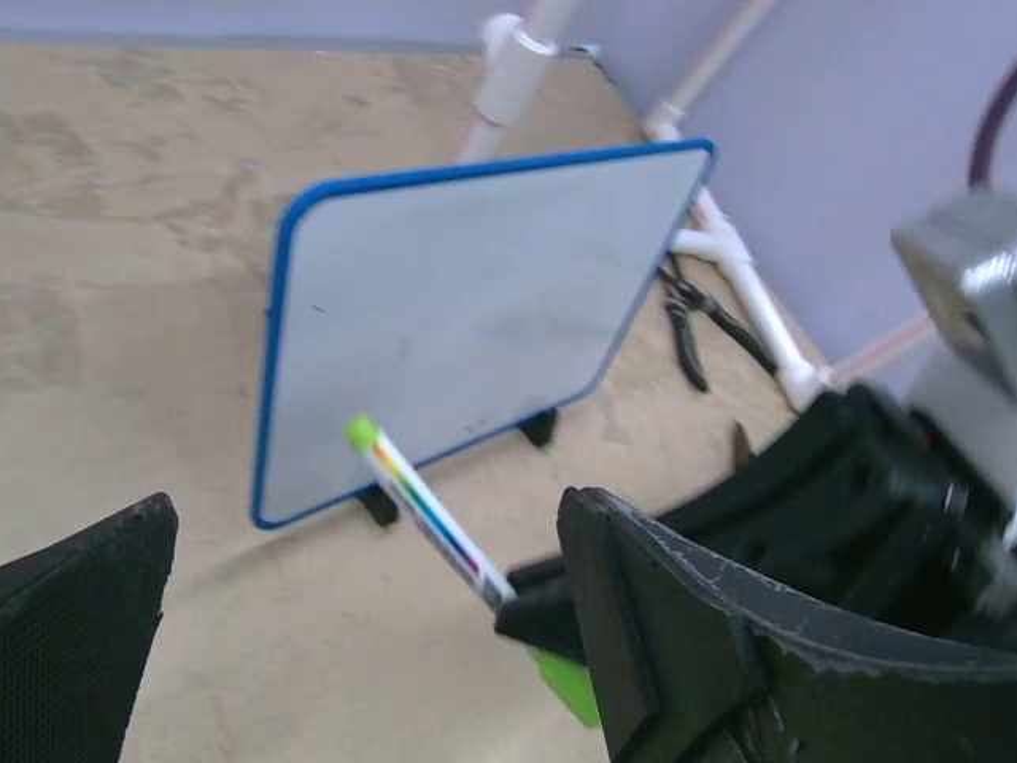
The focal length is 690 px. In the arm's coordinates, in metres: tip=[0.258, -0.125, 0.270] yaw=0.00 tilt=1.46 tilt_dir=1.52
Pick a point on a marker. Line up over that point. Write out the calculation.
Marker: pixel (398, 477)
Spot straight below the gripper: (194, 704)
Error right in the image ≈ 0.023 m
Error up in the image ≈ 0.032 m
Image right, in the arm's axes = (cos(yaw), sin(yaw)) = (cos(0.00), sin(0.00)) = (1.000, 0.000)
Image up, in the arm's axes = (-sin(yaw), cos(yaw)) = (0.000, 1.000)
Move = error right · image right + error up · image up = 0.023 · (1.000, 0.000) + 0.032 · (0.000, 1.000) = (0.023, 0.032) m
Goal = tip + move = (0.258, -0.125) + (0.023, 0.032) = (0.281, -0.093) m
Length of the move = √(0.023² + 0.032²) = 0.039 m
Lined up before moving (within 0.02 m)? 0.039 ≥ 0.02, so no
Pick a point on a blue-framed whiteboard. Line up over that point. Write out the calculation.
Blue-framed whiteboard: pixel (463, 277)
Spot straight below the gripper: (194, 704)
Error right in the image ≈ 0.074 m
Error up in the image ≈ 0.174 m
Image right, in the arm's axes = (cos(yaw), sin(yaw)) = (cos(0.00), sin(0.00)) = (1.000, 0.000)
Image up, in the arm's axes = (-sin(yaw), cos(yaw)) = (0.000, 1.000)
Move = error right · image right + error up · image up = 0.074 · (1.000, 0.000) + 0.174 · (0.000, 1.000) = (0.074, 0.174) m
Goal = tip + move = (0.258, -0.125) + (0.074, 0.174) = (0.332, 0.049) m
Length of the move = √(0.074² + 0.174²) = 0.189 m
Lined up before moving (within 0.02 m)? 0.189 ≥ 0.02, so no
